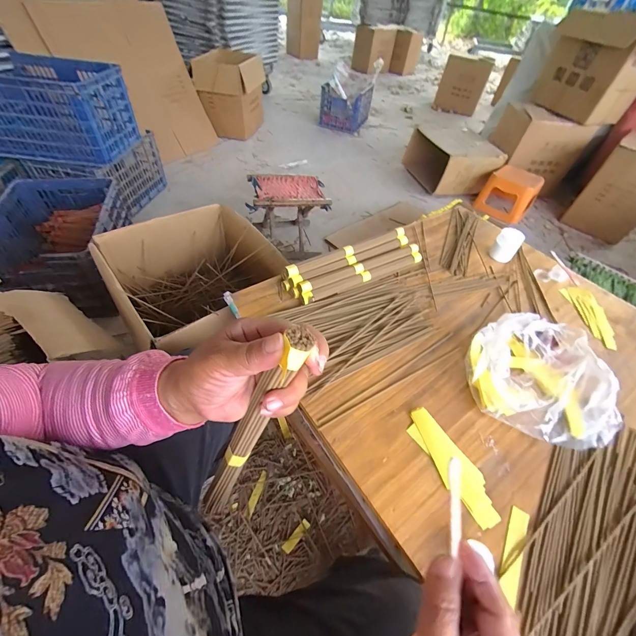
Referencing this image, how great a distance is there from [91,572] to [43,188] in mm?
1479

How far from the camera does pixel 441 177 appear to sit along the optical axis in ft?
5.675

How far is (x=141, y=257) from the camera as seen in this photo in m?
0.850

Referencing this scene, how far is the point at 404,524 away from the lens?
0.382 m

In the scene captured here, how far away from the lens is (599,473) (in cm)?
43.5

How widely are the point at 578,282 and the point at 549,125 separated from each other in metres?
1.449

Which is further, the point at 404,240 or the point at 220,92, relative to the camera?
the point at 220,92

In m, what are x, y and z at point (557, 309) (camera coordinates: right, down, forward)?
(0.525, -0.018, 0.657)

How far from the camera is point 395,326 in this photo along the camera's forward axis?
58.0 cm

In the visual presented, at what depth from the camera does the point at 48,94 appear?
3.468 ft

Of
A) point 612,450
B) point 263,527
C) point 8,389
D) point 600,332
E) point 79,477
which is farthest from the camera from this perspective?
point 263,527

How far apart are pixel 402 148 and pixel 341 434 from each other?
2255 mm

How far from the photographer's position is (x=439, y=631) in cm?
18.0

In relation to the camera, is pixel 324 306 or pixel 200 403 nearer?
pixel 200 403

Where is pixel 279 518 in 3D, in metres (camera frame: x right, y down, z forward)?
(-0.094, 0.486, 0.729)

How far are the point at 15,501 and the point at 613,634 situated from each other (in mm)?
571

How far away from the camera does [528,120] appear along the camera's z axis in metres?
1.601

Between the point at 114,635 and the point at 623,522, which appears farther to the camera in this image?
the point at 623,522

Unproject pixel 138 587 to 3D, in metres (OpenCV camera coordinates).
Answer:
(-0.121, 0.182, 0.203)

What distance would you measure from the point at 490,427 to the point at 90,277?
1157 millimetres

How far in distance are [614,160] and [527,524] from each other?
1.886m

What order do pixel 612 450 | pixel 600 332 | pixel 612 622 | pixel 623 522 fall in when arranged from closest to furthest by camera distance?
pixel 612 622, pixel 623 522, pixel 612 450, pixel 600 332

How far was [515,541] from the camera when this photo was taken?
378mm
